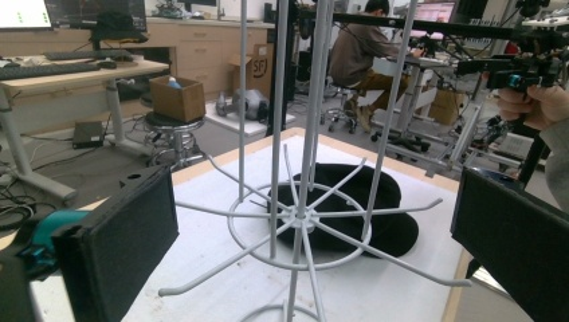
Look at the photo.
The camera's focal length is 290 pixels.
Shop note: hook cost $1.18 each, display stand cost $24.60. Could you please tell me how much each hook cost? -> Each hook cost $1.18.
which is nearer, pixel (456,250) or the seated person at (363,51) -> pixel (456,250)
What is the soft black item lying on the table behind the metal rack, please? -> A black cap
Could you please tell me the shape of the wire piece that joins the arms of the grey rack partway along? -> It is a round ring.
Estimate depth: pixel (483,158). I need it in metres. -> about 2.43 metres
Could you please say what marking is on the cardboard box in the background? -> Dark lettering, including "SF"
